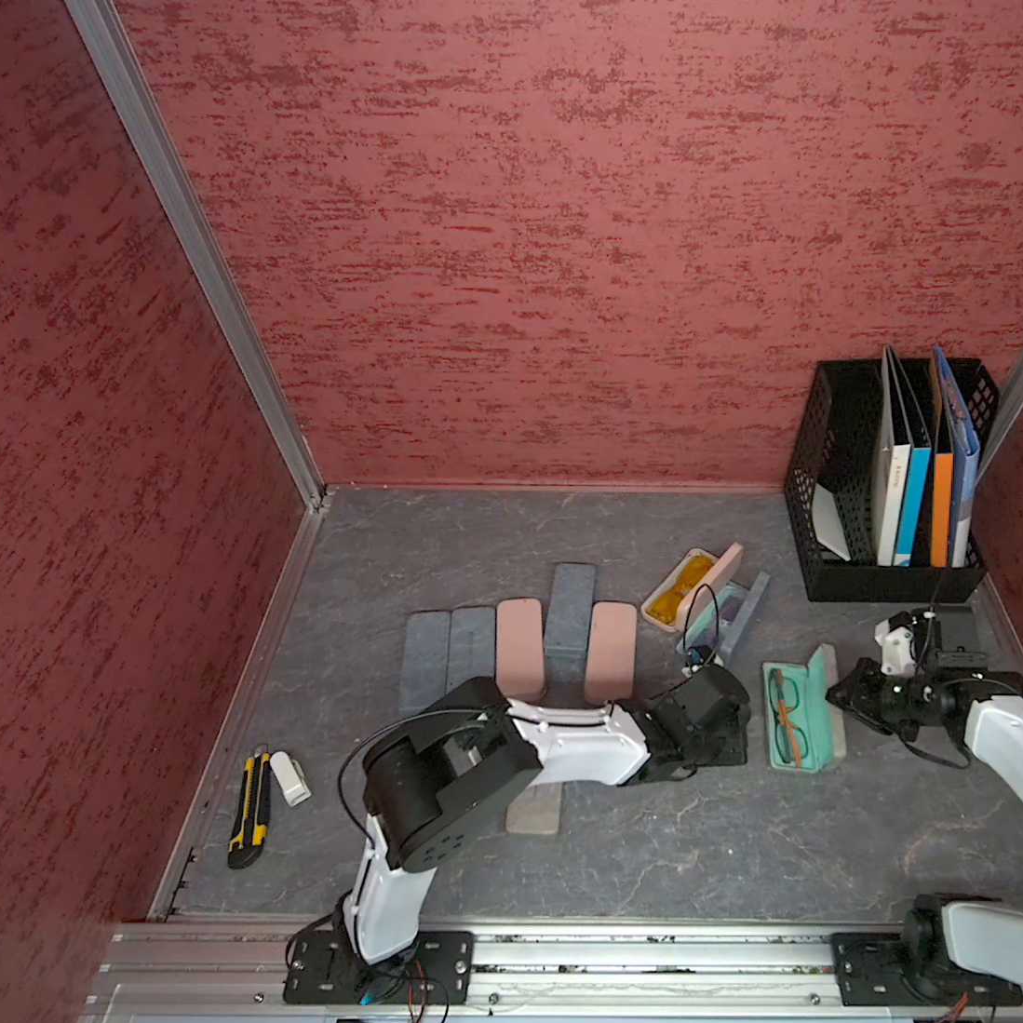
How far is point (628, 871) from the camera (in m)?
0.825
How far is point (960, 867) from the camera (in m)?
0.833
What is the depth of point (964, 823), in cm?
86.6
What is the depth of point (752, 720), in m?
0.954
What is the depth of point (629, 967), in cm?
77.4
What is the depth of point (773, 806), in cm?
87.5
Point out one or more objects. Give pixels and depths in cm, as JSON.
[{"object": "orange book", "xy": [941, 470], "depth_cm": 88.7}, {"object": "blue book", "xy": [964, 464], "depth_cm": 86.7}, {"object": "black mesh file holder", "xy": [829, 491], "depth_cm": 121.8}, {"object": "white book", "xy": [891, 472], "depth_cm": 90.1}, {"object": "cyan book", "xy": [913, 523], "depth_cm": 96.8}]
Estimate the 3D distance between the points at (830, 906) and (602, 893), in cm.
27.2
